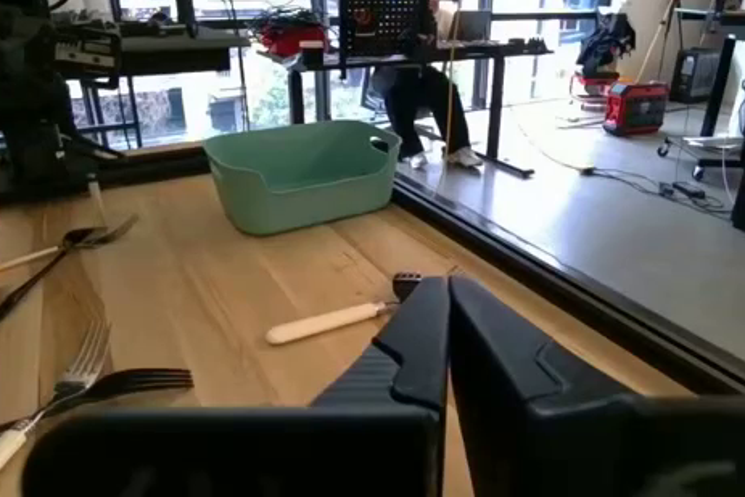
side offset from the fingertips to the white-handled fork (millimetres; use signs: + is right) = -222
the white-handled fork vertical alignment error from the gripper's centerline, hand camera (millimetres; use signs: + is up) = -170
